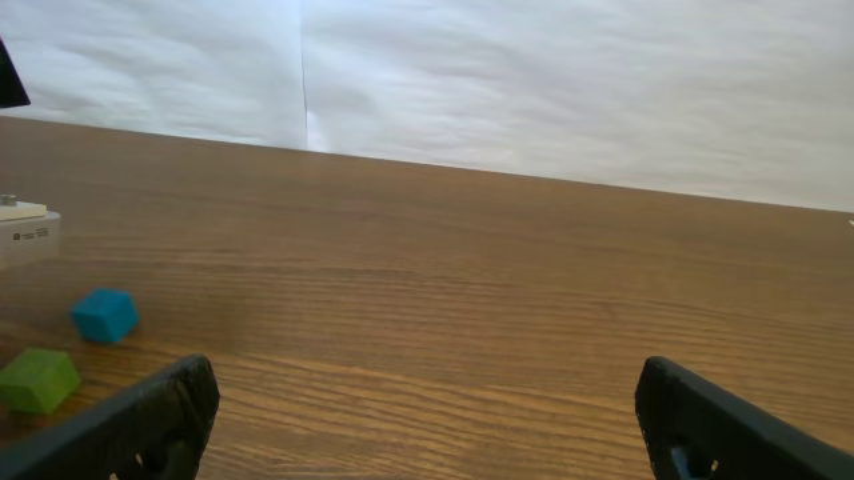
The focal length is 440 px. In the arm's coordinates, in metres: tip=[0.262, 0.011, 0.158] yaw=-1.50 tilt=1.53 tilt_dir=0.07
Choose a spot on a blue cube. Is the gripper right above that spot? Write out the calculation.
Blue cube: pixel (106, 316)
Where the gripper would land: below the picture
Offset right in the picture ≈ -0.218 m
Offset up in the picture ≈ 0.164 m
Picture right, in the arm's axes = (cos(yaw), sin(yaw)) = (cos(-1.50), sin(-1.50)) = (0.071, -0.997)
Picture up, in the arm's axes = (-sin(yaw), cos(yaw)) = (0.997, 0.071)
Move = offset right × picture right + offset up × picture up = -0.218 × (0.071, -0.997) + 0.164 × (0.997, 0.071) = (0.148, 0.229) m
New position = tip + move = (0.262, 0.011) + (0.148, 0.229) = (0.410, 0.240) m
Length of the move = √(0.148² + 0.229²) = 0.273 m
Lined up (within 0.02 m)? 0.273 ≥ 0.02, so no
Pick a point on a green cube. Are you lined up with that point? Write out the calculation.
Green cube: pixel (36, 380)
Where the gripper would land: below the picture
Offset right in the picture ≈ -0.219 m
Offset up in the picture ≈ 0.104 m
Picture right, in the arm's axes = (cos(yaw), sin(yaw)) = (cos(-1.50), sin(-1.50)) = (0.071, -0.997)
Picture up, in the arm's axes = (-sin(yaw), cos(yaw)) = (0.997, 0.071)
Move = offset right × picture right + offset up × picture up = -0.219 × (0.071, -0.997) + 0.104 × (0.997, 0.071) = (0.088, 0.226) m
New position = tip + move = (0.262, 0.011) + (0.088, 0.226) = (0.350, 0.237) m
Length of the move = √(0.088² + 0.226²) = 0.243 m
Lined up (within 0.02 m)? 0.243 ≥ 0.02, so no
